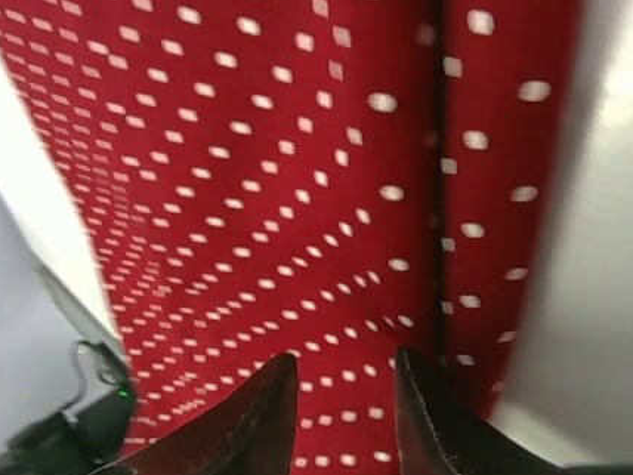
Q1. Depth reading at the surface at [265, 142]? Report lengths in inches. Just the number.
A1. 6.0

Q2. Depth reading at the surface at [49, 67]? Report lengths in inches. Just the number.
A2. 8.3

Q3. Depth reading at the surface at [209, 250]? Report lengths in inches. Just the number.
A3. 7.8

Q4. Depth reading at the surface at [126, 49]? Report lengths in inches. Just the number.
A4. 6.9

Q5. Depth reading at the surface at [179, 42]? Report lengths in inches. Just the number.
A5. 6.2

Q6. Depth reading at the surface at [30, 361]? Report lengths in inches. Just the number.
A6. 33.3

